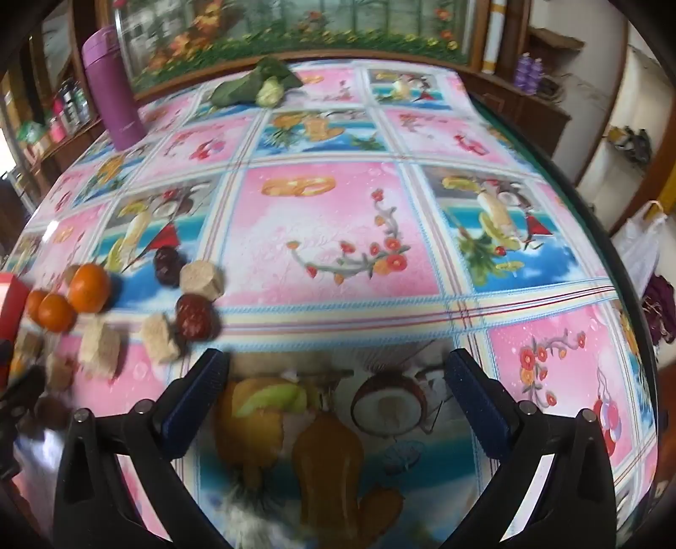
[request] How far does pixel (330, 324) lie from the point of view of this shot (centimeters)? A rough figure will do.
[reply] The depth is 13 cm.
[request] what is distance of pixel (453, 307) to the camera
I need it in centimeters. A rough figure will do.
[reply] Looks like 13 cm.
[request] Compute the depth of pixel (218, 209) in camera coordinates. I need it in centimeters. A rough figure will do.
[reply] Maybe 17 cm.
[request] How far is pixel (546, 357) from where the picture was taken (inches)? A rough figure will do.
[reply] 4 in, roughly.
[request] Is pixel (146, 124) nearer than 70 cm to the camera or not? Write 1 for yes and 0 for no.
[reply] 1
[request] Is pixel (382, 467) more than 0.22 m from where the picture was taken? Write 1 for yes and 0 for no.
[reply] 0
